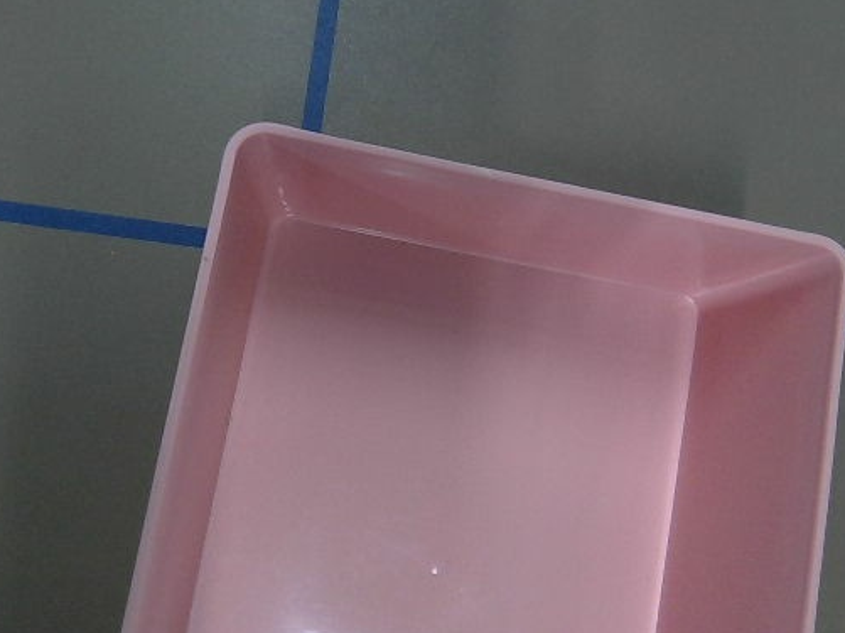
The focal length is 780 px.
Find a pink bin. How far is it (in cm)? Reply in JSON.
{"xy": [495, 468], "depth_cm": 38.1}
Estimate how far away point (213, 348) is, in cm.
31.2
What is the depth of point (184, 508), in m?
0.314
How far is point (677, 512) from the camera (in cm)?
38.4
